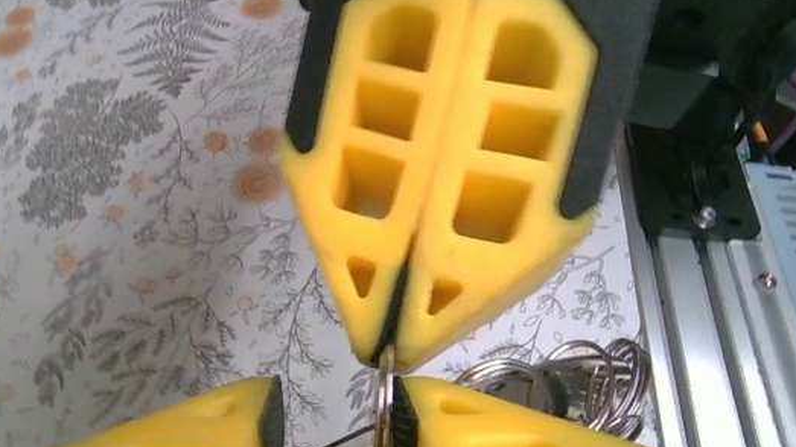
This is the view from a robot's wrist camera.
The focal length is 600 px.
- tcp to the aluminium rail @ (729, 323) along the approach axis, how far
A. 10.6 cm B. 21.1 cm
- B
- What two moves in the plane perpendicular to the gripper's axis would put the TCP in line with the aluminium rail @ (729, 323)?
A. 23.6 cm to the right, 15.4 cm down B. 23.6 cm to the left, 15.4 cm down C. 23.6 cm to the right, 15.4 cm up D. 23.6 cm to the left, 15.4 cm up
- A
